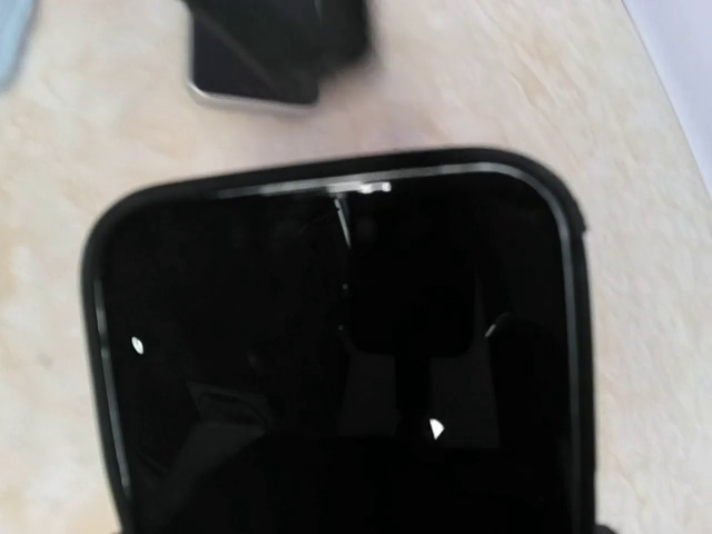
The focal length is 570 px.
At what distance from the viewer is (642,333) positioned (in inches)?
13.71

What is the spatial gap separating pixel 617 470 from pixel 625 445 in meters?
0.017

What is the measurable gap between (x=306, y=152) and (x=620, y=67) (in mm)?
329

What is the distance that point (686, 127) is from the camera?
1.549 ft

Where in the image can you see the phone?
[334,356]

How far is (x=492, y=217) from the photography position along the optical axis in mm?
74

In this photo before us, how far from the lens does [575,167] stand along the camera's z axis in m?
0.371

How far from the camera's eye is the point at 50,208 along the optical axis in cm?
21.7

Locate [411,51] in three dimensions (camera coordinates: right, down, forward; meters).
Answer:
(0.037, -0.133, 0.337)

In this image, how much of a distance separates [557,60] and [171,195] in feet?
1.320

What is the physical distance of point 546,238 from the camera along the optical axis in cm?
7.4

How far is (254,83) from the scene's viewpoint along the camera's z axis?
270 millimetres

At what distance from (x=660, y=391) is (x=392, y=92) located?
0.256 meters

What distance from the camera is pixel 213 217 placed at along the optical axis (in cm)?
8.1

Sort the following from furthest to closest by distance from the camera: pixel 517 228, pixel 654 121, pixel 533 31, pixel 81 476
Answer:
pixel 654 121
pixel 533 31
pixel 81 476
pixel 517 228

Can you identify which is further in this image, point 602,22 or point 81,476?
point 602,22

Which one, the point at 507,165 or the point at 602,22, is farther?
the point at 602,22

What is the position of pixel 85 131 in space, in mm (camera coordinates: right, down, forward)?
(-117, -60, 233)
